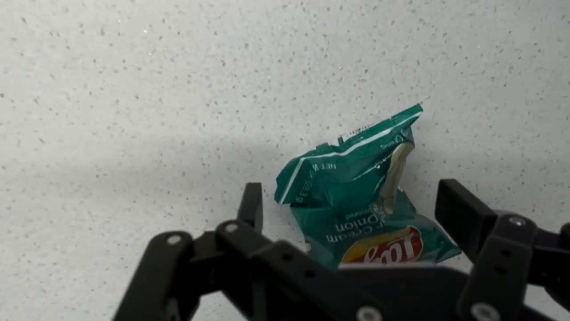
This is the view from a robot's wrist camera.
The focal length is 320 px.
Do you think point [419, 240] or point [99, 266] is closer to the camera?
Closer: point [419, 240]

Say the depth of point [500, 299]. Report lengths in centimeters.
Close to 7.2 cm.

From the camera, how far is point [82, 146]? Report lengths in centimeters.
Around 23.7 cm.

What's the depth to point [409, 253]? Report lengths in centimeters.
Depth: 23.3 cm.

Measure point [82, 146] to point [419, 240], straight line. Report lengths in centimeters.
approx 25.2 cm

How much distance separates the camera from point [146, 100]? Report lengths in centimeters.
I'd estimate 23.1 cm.

